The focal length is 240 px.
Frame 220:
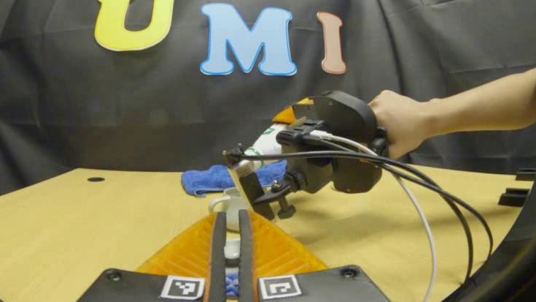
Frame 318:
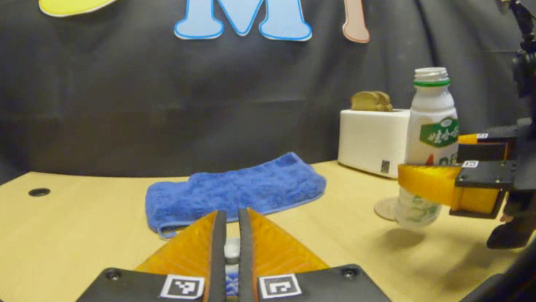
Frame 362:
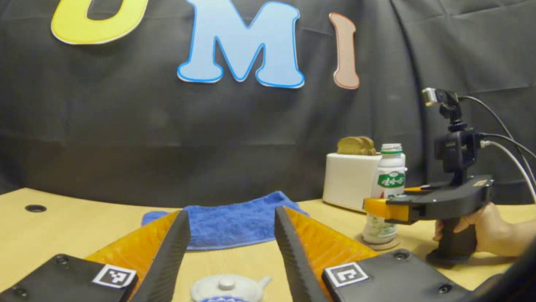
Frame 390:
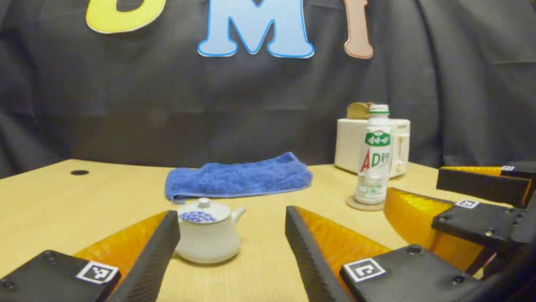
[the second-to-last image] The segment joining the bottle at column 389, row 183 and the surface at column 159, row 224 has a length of 0.357 m.
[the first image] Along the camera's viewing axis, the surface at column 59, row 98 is 0.564 m out.
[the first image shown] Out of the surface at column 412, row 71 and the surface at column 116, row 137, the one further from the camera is the surface at column 412, row 71.
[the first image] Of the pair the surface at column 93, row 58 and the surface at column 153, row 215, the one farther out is the surface at column 93, row 58.
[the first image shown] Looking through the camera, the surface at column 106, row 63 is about 0.606 m away.
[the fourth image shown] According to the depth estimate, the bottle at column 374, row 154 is 0.398 m from the camera.
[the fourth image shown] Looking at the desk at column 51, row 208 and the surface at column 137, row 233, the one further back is the desk at column 51, row 208.
